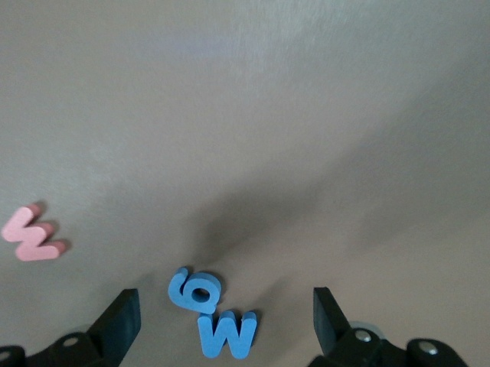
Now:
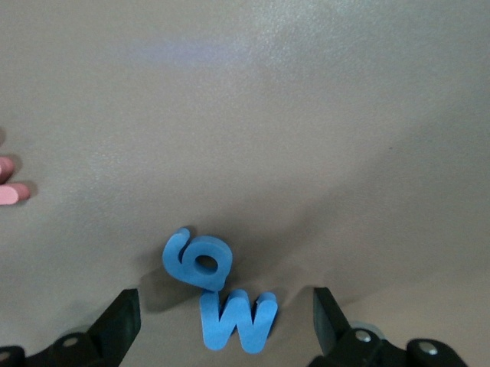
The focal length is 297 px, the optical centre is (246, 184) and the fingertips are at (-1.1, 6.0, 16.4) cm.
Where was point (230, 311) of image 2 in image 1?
[220, 328]
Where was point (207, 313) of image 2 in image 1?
[203, 330]
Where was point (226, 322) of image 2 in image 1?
[218, 336]
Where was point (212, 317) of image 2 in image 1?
[208, 333]
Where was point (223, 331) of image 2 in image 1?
[217, 343]
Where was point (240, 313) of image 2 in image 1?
[228, 330]
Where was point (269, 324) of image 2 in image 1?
[251, 336]
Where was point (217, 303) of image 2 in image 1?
[211, 322]
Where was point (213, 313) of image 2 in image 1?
[209, 330]
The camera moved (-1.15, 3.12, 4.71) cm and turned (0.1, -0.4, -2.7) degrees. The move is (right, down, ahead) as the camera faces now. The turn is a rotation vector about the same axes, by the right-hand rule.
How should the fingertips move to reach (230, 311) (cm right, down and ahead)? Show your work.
Match in image 1: (220, 328)
Lens distortion: small, but the shift is too small to rely on once the turn is undone
Depth by eye ≈ 14.6 cm
Right of the camera = (x - centre x) · depth / focal length = (230 - 246) · 14.6 / 297 = -0.8 cm
Down from the camera = (y - centre y) · depth / focal length = (311 - 184) · 14.6 / 297 = 6.2 cm
From the fingertips = (right, down, depth) - fingertips = (-0.8, 6.2, 14.6) - (-1.1, 6.0, 16.4) = (0.3, 0.2, -1.8) cm
If I closed now, would that point be between the fingertips? yes
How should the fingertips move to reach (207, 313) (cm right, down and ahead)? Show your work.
Match in image 1: (203, 330)
Lens distortion: small, but the shift is too small to rely on once the turn is undone
Depth by eye ≈ 14.6 cm
Right of the camera = (x - centre x) · depth / focal length = (207 - 246) · 14.6 / 297 = -1.9 cm
Down from the camera = (y - centre y) · depth / focal length = (313 - 184) · 14.6 / 297 = 6.3 cm
From the fingertips = (right, down, depth) - fingertips = (-1.9, 6.3, 14.6) - (-1.1, 6.0, 16.4) = (-0.8, 0.3, -1.8) cm
If I closed now, would that point be between the fingertips? yes
